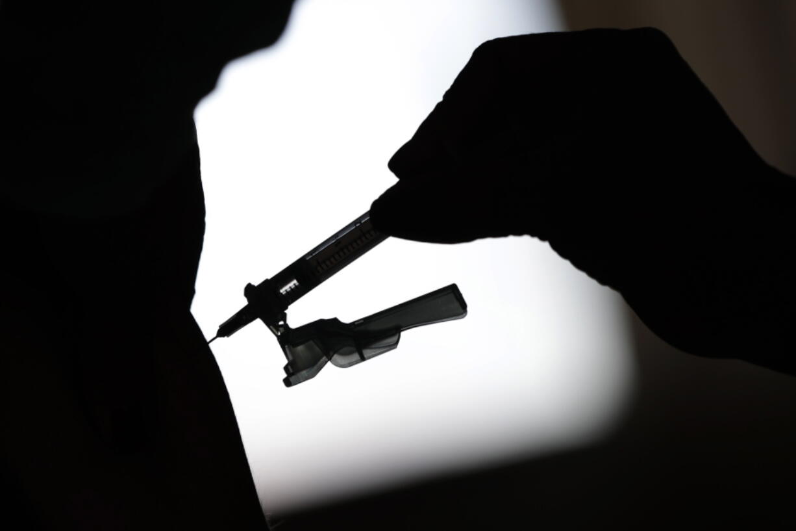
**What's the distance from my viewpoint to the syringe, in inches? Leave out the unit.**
7.7

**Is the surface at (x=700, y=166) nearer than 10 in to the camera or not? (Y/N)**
Y

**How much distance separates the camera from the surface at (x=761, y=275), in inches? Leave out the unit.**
5.8

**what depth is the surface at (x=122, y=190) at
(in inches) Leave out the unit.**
6.8

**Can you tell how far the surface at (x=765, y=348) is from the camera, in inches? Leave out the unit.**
5.9

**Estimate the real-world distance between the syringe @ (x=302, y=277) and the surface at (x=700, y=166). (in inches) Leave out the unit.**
4.4

